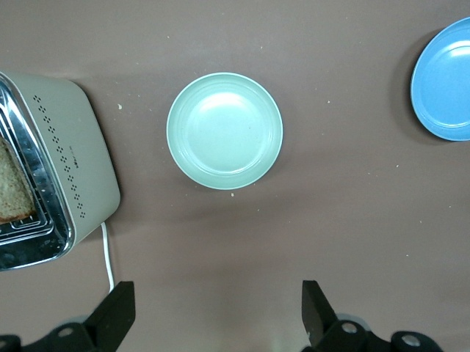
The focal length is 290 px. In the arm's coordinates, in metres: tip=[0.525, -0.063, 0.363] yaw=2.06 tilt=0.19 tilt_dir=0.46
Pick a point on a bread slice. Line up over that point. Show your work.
Bread slice: at (17, 207)
Going straight down, the gripper lands at: (232, 159)
Offset right in the image ≈ -0.258 m
Offset up in the image ≈ -0.017 m
Image right, in the arm's axes = (cos(yaw), sin(yaw)) = (cos(2.06), sin(2.06)) = (-0.470, 0.883)
Image up, in the arm's axes = (-sin(yaw), cos(yaw)) = (-0.883, -0.470)
Move = offset right × image right + offset up × image up = -0.258 × (-0.470, 0.883) + (-0.017) × (-0.883, -0.470) = (0.136, -0.220) m
Goal = tip + move = (0.525, -0.063) + (0.136, -0.220) = (0.661, -0.283) m
Length of the move = √(0.136² + (-0.220)²) = 0.259 m
Lined up before moving (within 0.02 m)? 0.259 ≥ 0.02, so no
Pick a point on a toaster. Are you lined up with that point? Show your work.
Toaster: at (49, 127)
Going straight down, the gripper lands at: (232, 159)
Offset right in the image ≈ -0.225 m
Offset up in the image ≈ 0.075 m
Image right, in the arm's axes = (cos(yaw), sin(yaw)) = (cos(2.06), sin(2.06)) = (-0.470, 0.883)
Image up, in the arm's axes = (-sin(yaw), cos(yaw)) = (-0.883, -0.470)
Move = offset right × image right + offset up × image up = -0.225 × (-0.470, 0.883) + 0.075 × (-0.883, -0.470) = (0.040, -0.234) m
Goal = tip + move = (0.525, -0.063) + (0.040, -0.234) = (0.565, -0.297) m
Length of the move = √(0.040² + (-0.234)²) = 0.237 m
Lined up (within 0.02 m)? 0.237 ≥ 0.02, so no
